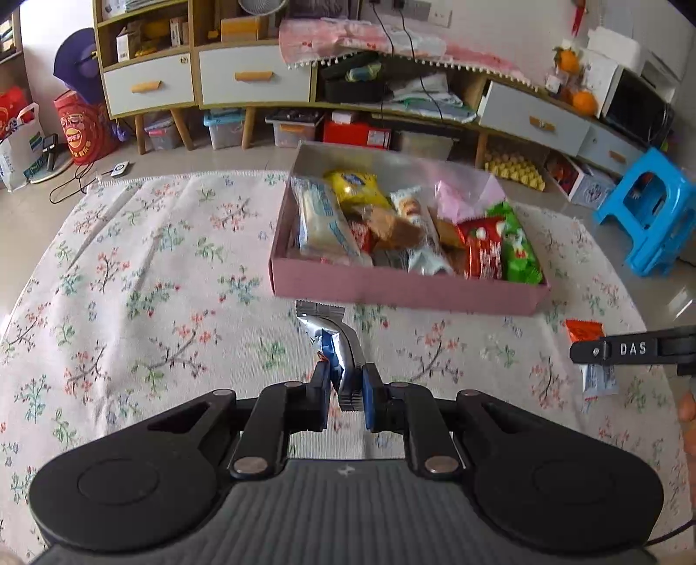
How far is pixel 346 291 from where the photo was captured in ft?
0.82

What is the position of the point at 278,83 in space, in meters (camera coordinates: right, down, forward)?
(-0.199, -0.627, 0.796)

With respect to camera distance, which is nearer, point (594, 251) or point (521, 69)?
point (594, 251)

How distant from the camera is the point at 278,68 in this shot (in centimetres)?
75.8

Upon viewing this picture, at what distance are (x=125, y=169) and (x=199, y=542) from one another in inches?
49.08

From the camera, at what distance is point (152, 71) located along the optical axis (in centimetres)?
69.5

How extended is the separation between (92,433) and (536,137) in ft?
4.15

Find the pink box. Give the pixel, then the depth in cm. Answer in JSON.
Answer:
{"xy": [405, 289], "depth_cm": 24.7}

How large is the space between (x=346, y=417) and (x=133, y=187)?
0.37m

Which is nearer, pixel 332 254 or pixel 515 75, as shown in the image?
pixel 332 254

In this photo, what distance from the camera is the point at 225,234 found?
294 mm

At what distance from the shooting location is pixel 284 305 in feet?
0.82

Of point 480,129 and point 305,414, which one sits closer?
point 305,414

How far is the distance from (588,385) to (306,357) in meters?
0.22

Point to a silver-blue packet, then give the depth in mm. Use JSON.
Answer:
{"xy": [335, 343], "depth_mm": 137}

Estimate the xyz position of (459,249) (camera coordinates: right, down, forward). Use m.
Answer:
(0.104, -0.042, 0.281)

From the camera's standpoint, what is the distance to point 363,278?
0.776ft

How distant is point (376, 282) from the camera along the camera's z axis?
0.24 metres

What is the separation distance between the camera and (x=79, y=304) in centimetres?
22.4
